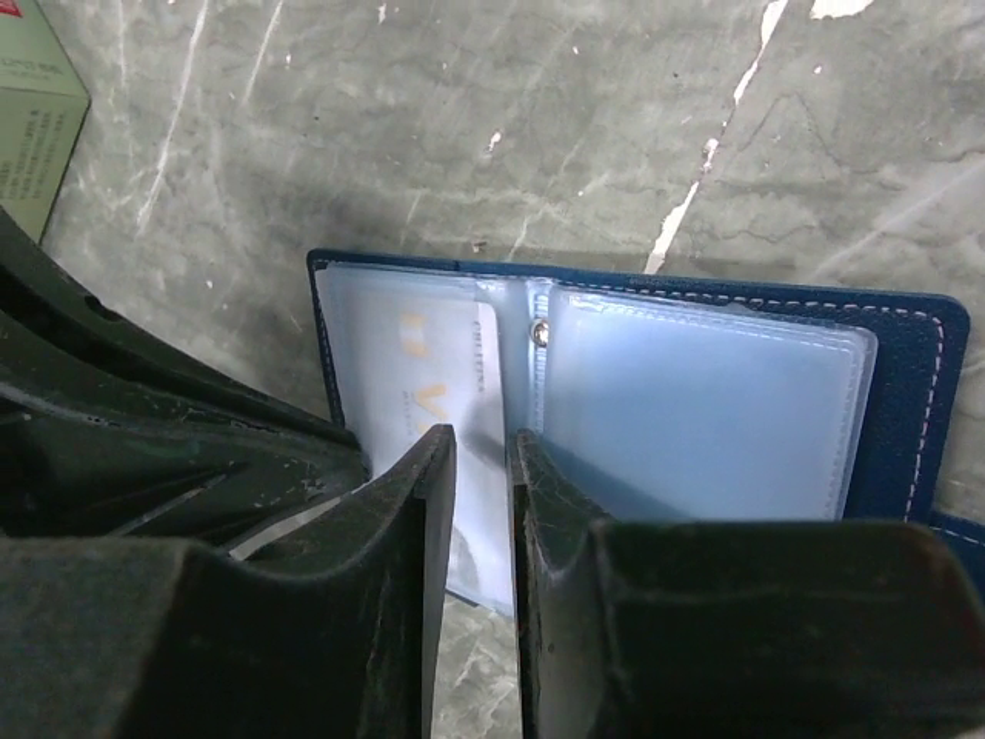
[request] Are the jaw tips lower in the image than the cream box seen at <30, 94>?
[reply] Yes
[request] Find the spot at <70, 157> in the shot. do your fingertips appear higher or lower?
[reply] Lower
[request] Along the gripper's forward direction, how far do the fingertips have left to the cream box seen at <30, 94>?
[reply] 0.136 meters
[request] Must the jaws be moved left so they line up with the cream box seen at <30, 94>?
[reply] Yes
